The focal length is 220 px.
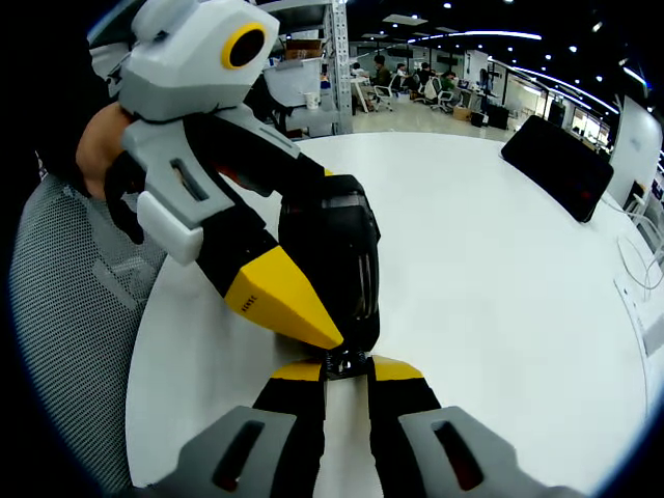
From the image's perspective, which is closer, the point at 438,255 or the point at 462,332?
the point at 462,332

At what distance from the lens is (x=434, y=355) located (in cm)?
11.8

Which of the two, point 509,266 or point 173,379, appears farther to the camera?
point 509,266

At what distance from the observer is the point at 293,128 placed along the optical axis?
84.0 centimetres

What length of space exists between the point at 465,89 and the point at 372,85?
78.28 inches

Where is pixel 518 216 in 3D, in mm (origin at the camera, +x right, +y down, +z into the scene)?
(216, -46, 201)

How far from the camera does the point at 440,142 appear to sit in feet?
1.177

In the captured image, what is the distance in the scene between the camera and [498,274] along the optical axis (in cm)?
15.1

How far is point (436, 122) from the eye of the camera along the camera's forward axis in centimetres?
291.2

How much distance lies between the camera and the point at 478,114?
289.1 centimetres

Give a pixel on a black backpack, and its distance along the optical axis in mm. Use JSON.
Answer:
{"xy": [334, 250], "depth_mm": 82}

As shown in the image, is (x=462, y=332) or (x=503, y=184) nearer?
(x=462, y=332)

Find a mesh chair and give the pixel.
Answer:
(63, 312)

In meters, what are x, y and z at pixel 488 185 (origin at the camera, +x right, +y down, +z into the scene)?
(0.206, -0.097, 0.247)

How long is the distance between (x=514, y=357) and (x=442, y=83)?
17.863 feet

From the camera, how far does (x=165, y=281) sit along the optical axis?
0.580ft

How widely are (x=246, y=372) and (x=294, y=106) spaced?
44.42 inches

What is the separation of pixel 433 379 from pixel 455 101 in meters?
5.157

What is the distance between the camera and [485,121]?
2.928 metres
